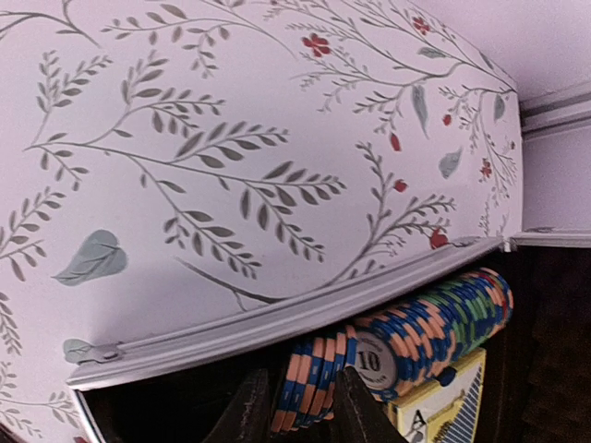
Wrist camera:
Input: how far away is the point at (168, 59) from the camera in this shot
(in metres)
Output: It's about 0.116 metres away.
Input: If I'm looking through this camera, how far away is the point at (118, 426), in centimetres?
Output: The depth is 7.7 centimetres.
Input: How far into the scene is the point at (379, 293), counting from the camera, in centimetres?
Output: The point at (379, 293) sits about 11.7 centimetres away.
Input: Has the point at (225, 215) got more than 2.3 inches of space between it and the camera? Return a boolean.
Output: true
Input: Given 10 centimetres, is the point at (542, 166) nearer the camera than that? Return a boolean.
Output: false
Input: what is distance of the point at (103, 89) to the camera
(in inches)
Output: 4.2 inches from the camera.
